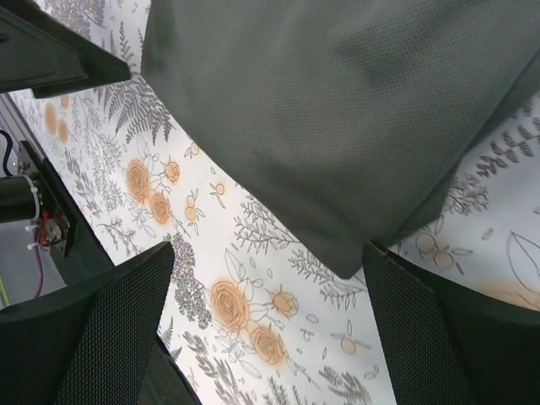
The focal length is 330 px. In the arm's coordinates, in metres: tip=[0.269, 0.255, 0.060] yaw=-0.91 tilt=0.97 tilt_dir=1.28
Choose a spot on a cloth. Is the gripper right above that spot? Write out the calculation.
Cloth: pixel (143, 183)
Where the gripper would land: (310, 235)
Gap right in the image ~ -0.188 m
Gap up in the image ~ 0.018 m
Image right, in the arm's axes = (cos(yaw), sin(yaw)) = (cos(-0.91), sin(-0.91)) = (0.614, -0.790)
Image up, in the arm's axes = (-sin(yaw), cos(yaw)) = (0.790, 0.614)
Move = gap right * image right + gap up * image up = -0.188 * (0.614, -0.790) + 0.018 * (0.790, 0.614) = (-0.101, 0.160) m
Goal = tip + move = (0.269, 0.255) + (-0.101, 0.160) = (0.168, 0.415) m
Length of the move = sqrt((-0.101)**2 + 0.160**2) = 0.189 m
Lined up (within 0.02 m)? 0.189 >= 0.02, so no
